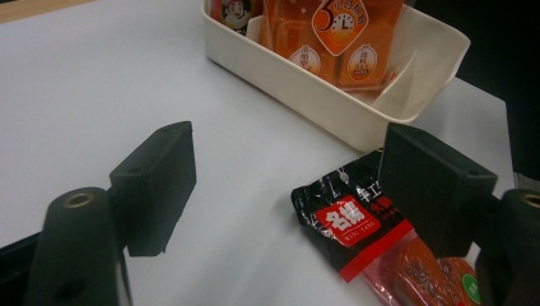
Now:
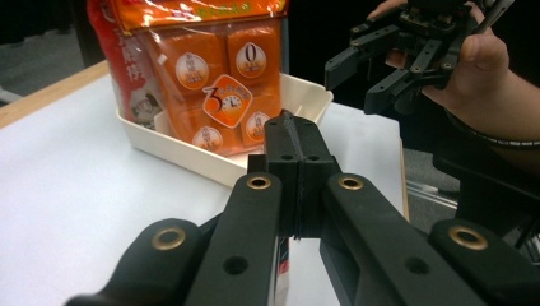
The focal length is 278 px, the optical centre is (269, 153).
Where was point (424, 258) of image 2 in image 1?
on the gripper
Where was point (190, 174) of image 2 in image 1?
[271, 102]
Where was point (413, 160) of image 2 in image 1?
hidden
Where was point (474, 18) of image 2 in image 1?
out of view
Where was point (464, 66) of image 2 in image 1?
out of view
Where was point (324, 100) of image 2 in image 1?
[453, 45]
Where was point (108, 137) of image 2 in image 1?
[180, 42]
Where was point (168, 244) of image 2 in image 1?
on the gripper
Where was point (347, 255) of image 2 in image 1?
on the gripper
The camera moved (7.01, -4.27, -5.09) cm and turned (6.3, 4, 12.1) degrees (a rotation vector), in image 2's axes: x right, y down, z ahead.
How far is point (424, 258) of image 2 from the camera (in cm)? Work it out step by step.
Same point in image 1: it moves with the camera, so can't triangulate
Depth by eye: about 5.1 cm
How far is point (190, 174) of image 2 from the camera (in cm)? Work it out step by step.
Same point in image 1: (271, 102)
Lens distortion: small
Without the rotation = (271, 102) rotated by (-6.3, -4, -12.1) degrees = (244, 136)
Shift in x = 244 - 190 = 54 px
Pixels from centre = 244 - 269 = -25 px
Depth = (focal length * move right - pixels from centre * move ahead) / shift = (278 * 7.01 - (-25) * (-5.09)) / 54 = (1948.78 - 127.25) / 54 = 1821.53 / 54 = 33.7 cm
